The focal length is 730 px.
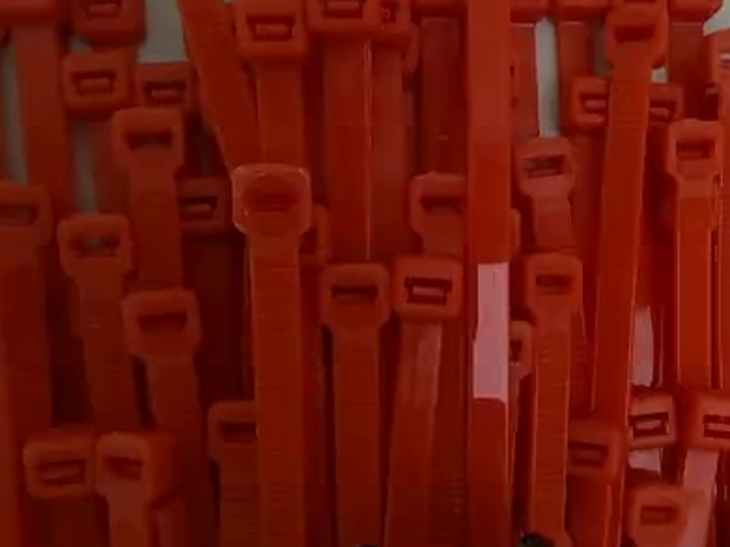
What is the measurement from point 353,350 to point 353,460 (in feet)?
0.05

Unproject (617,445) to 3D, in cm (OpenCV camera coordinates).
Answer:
(3.6, 2.5, 10.0)

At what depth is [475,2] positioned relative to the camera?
0.10 m

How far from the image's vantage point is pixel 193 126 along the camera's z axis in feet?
0.35

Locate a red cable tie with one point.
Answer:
(488,232)

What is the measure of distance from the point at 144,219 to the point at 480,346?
0.05m

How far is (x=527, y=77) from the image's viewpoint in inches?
4.39

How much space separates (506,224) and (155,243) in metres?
0.05

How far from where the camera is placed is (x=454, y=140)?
0.344 feet

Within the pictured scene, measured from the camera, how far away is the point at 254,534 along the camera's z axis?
9.9 centimetres

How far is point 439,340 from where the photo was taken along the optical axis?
9.8cm

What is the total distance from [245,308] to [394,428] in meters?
0.03

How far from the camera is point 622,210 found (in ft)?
0.34

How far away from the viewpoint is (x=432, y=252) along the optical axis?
0.10 m

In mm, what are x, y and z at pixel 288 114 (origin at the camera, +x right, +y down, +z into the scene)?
(-10, -21, 101)
